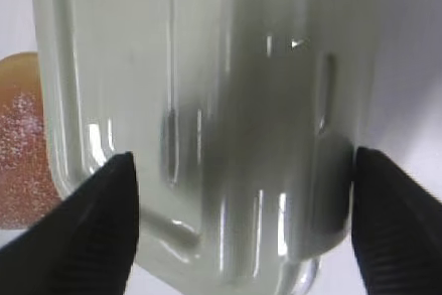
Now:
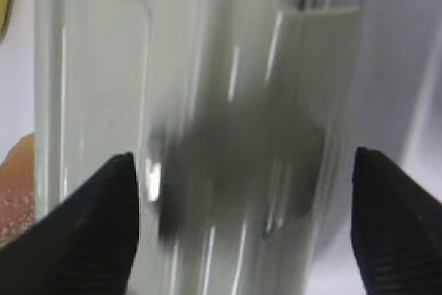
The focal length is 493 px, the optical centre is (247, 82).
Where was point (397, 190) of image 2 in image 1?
on the gripper
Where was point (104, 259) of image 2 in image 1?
on the gripper
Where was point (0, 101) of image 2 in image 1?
out of view
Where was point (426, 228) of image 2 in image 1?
on the gripper
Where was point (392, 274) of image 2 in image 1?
on the gripper
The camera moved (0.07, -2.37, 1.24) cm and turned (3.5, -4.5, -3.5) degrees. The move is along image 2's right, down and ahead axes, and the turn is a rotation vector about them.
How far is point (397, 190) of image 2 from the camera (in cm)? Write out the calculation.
Same point in image 1: it moves with the camera, so can't triangulate
Depth by eye ≈ 9.6 cm
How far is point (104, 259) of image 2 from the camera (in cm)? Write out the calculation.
Same point in image 1: it moves with the camera, so can't triangulate
Depth by eye ≈ 9.5 cm
